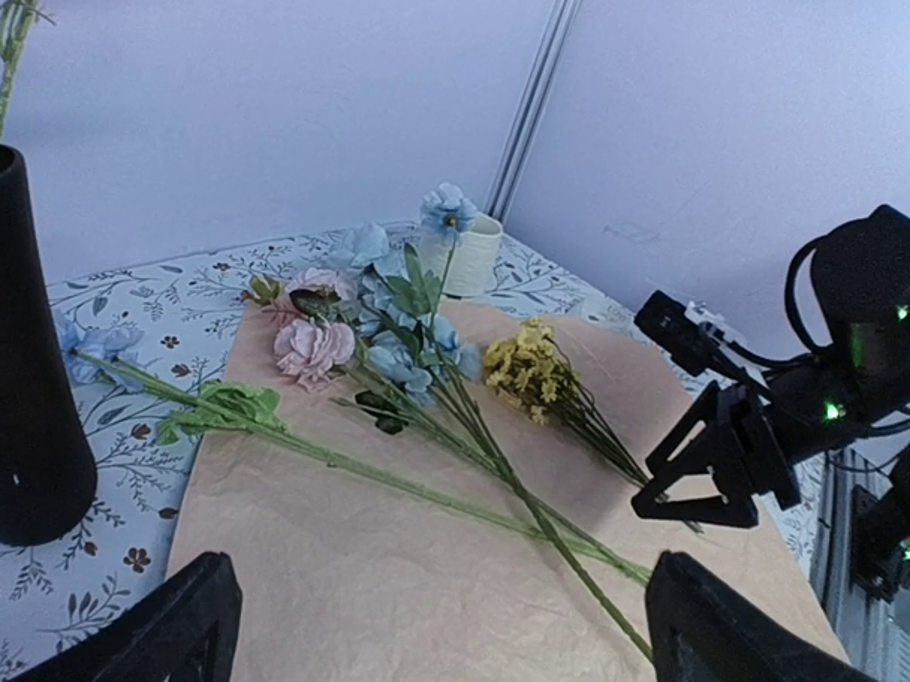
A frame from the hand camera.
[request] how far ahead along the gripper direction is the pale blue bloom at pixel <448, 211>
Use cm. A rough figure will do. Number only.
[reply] 45
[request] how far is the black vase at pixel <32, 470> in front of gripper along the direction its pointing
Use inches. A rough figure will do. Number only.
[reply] 3
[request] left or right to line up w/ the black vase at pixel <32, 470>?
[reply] left
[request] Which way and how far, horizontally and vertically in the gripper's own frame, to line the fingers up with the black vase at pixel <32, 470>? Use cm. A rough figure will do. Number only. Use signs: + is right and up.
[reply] [-21, -6]
